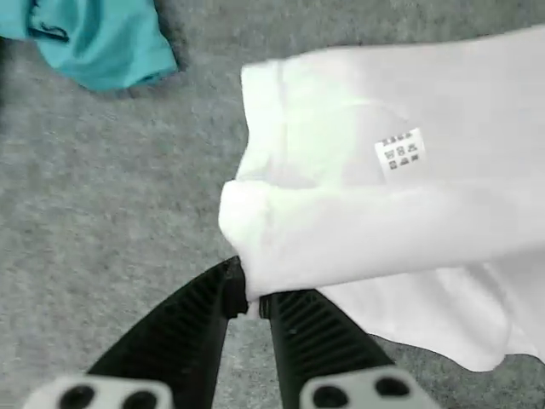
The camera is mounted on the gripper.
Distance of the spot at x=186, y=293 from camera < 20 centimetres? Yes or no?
yes
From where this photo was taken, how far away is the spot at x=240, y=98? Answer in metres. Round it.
around 0.21 metres
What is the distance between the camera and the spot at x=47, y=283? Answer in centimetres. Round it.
around 23 centimetres
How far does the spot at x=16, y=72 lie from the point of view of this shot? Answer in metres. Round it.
around 0.22 metres
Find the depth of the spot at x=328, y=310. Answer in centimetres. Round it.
around 10 centimetres
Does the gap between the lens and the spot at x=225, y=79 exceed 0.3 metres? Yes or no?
no
